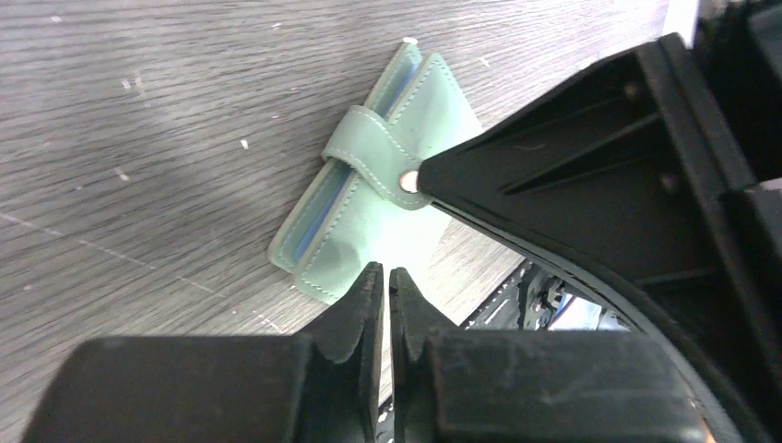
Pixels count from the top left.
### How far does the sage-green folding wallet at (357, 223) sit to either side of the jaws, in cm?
left 1.0

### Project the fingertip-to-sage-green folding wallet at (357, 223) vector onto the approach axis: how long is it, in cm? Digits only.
1.2

